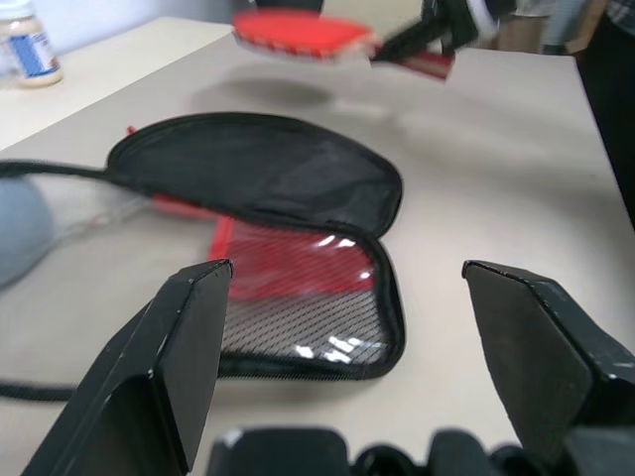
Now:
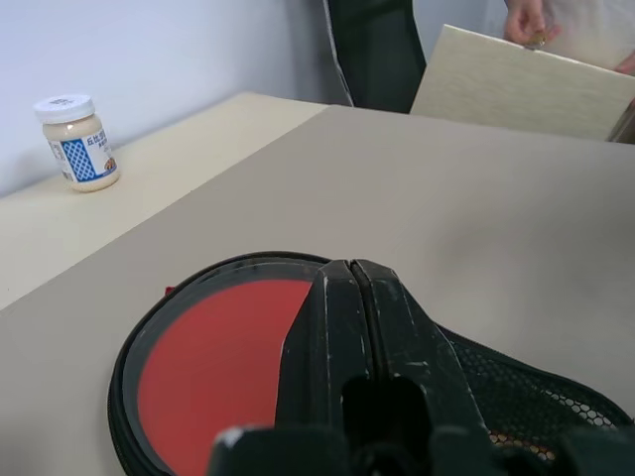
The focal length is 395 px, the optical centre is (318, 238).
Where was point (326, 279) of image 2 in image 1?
on the gripper
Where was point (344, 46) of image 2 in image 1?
out of view
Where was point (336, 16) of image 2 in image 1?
out of view
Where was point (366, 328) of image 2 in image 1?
on the gripper
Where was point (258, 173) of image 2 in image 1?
[185, 76]
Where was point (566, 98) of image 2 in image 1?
hidden
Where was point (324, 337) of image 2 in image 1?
on the gripper
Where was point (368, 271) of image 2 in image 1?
on the gripper
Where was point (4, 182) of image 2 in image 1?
out of view
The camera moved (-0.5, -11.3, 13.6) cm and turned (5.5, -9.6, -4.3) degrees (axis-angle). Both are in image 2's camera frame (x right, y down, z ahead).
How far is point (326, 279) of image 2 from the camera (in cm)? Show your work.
Match in image 1: it moves with the camera, so can't triangulate
Estimated depth ≈ 7.7 cm
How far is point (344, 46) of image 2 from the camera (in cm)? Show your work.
Match in image 1: out of view, so can't triangulate
Estimated depth ≈ 86.4 cm
